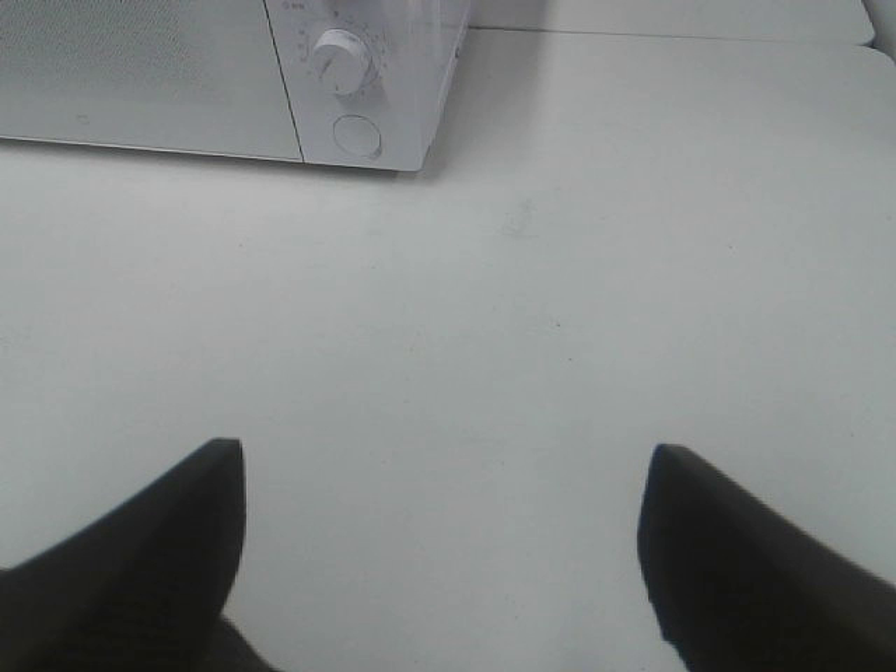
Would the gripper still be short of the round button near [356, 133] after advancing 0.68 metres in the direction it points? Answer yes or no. No.
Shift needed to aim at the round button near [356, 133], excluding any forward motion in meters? Left: 0.057 metres and up: 0.012 metres.
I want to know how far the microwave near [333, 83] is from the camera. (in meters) 0.453 metres.
